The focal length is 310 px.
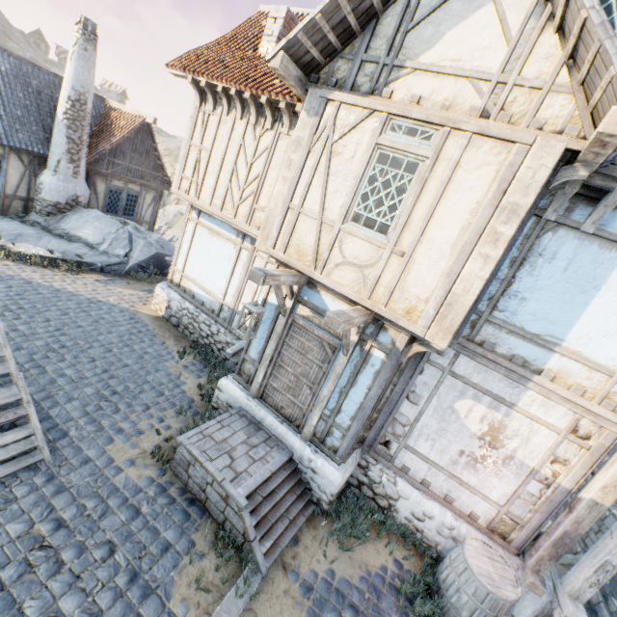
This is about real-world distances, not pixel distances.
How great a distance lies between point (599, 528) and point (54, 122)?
2529cm

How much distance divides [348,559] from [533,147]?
692cm

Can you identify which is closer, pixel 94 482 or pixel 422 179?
pixel 422 179

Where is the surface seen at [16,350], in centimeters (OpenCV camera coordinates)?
(-636, 91, 673)

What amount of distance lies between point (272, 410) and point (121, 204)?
14362mm

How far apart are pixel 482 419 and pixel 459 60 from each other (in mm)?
5811

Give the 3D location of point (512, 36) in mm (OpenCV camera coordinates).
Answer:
(2744, -3666, 4152)

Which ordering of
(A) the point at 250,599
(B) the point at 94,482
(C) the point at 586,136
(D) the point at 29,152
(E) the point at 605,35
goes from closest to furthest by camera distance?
(E) the point at 605,35 → (C) the point at 586,136 → (A) the point at 250,599 → (B) the point at 94,482 → (D) the point at 29,152

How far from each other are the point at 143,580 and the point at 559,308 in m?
7.19

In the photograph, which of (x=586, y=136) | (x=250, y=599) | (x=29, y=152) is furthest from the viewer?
(x=29, y=152)

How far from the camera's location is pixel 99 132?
46.3ft

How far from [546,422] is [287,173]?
6267mm

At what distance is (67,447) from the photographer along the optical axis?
5238 millimetres

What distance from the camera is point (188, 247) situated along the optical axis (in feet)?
32.2

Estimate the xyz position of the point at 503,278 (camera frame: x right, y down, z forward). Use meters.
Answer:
(3.30, -0.51, 5.21)

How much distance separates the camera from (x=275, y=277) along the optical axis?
5008mm

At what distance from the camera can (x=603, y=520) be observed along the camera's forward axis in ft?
33.2

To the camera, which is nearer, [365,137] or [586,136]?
[586,136]

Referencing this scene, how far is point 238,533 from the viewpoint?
482 cm

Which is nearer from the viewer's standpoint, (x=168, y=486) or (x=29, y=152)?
(x=168, y=486)

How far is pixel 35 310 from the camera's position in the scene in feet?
26.8

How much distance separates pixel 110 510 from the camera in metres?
4.63

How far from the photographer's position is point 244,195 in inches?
309
